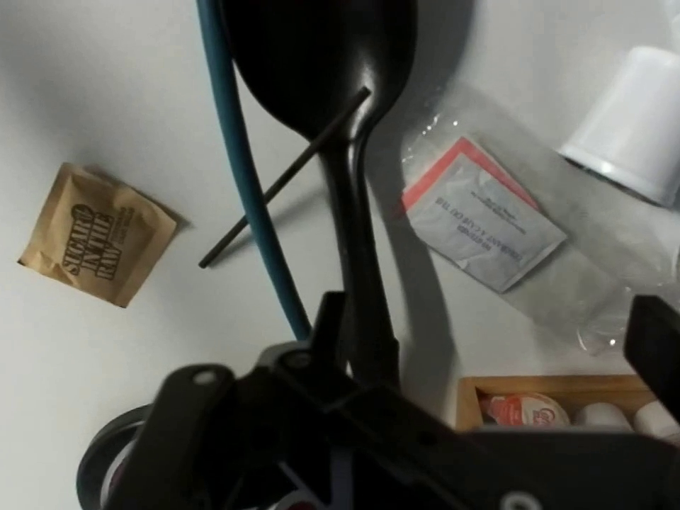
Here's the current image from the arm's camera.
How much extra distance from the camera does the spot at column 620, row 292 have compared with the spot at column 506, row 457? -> 0.156 m
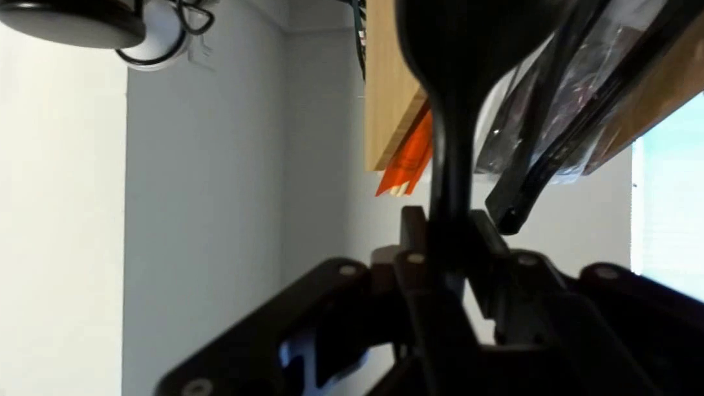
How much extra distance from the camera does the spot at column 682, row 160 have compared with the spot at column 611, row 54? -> 0.625 m
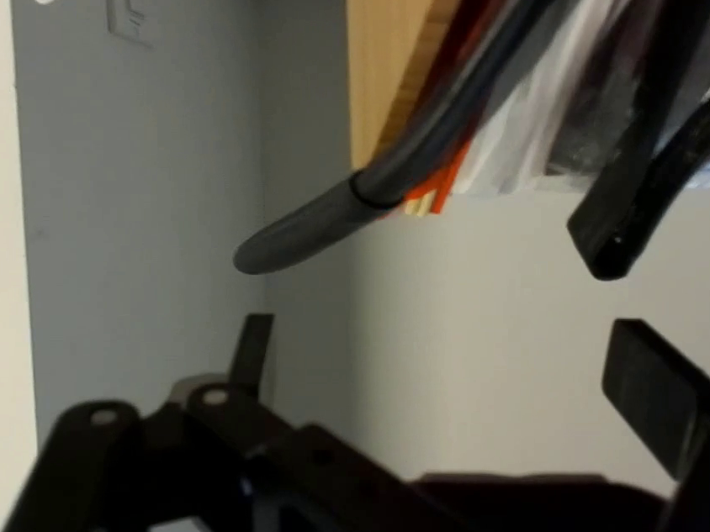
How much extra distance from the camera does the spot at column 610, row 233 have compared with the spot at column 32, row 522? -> 0.175 m
